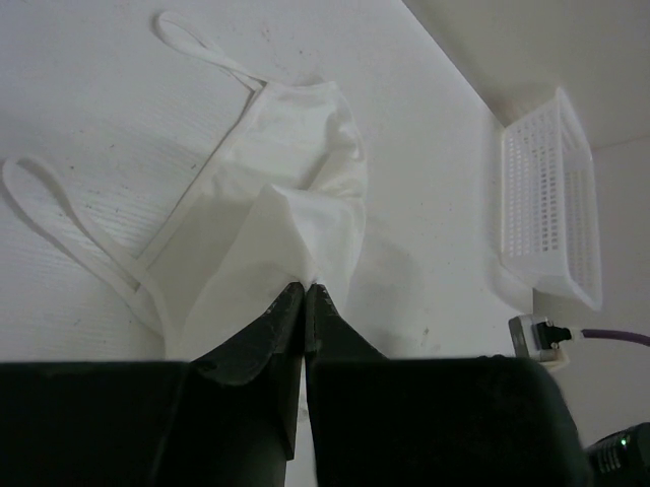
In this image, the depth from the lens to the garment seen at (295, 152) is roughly thirty-six centimetres.
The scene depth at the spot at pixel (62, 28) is twenty-four centimetres.
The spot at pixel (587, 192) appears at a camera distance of seventy-eight centimetres.
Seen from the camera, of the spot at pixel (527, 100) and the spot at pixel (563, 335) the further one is the spot at pixel (527, 100).
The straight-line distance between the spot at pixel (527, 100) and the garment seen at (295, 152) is fifty-five centimetres.
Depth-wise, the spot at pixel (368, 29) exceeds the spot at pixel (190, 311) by nineteen centimetres.
